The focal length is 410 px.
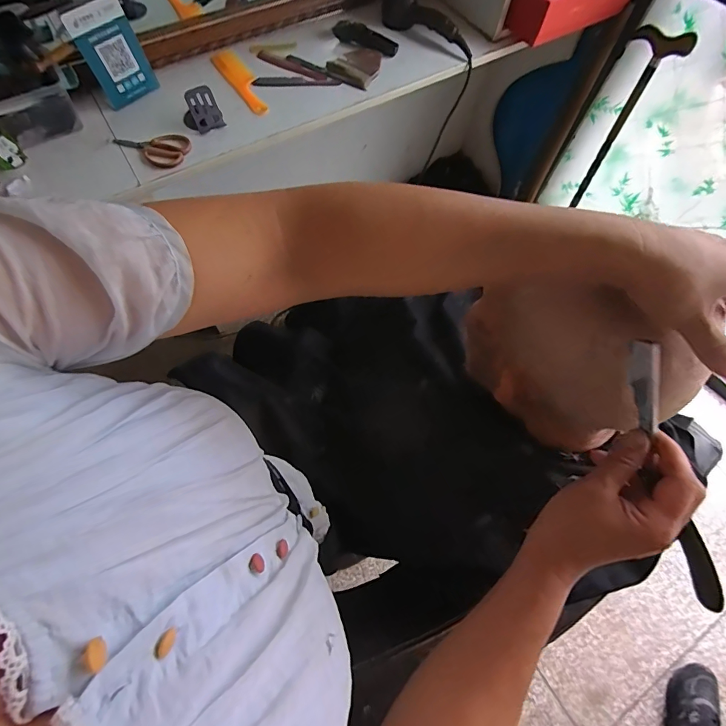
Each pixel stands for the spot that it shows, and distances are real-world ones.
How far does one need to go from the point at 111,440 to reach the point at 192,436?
0.154 ft

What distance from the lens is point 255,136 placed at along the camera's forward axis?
0.898 m

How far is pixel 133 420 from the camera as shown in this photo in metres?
0.212

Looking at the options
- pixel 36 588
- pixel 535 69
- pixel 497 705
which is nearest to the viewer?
pixel 36 588

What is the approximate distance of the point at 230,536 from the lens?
22.6cm

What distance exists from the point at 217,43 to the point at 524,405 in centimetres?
115.4

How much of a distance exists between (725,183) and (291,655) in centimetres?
157.3

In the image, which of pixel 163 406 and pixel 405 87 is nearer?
pixel 163 406

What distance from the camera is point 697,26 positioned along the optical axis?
1008 millimetres

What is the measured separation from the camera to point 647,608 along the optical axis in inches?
48.47

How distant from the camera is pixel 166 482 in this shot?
8.09 inches

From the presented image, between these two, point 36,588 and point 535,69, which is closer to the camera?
point 36,588

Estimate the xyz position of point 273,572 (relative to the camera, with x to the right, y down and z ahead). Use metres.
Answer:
(-0.053, 0.121, 0.239)

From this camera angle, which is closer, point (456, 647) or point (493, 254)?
point (493, 254)

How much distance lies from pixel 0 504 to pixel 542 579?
0.319 meters

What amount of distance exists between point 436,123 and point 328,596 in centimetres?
118.3

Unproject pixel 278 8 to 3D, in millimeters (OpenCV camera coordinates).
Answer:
(-212, -877, 966)

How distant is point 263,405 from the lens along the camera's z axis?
0.684 m

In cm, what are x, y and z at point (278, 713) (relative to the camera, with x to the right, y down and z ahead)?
(-4.1, 16.8, 20.0)

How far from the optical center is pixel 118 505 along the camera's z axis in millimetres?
180

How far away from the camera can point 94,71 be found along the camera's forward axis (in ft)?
2.631

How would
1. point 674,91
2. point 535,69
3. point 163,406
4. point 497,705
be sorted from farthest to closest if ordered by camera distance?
point 535,69 > point 674,91 > point 497,705 > point 163,406

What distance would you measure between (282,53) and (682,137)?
3.772 ft
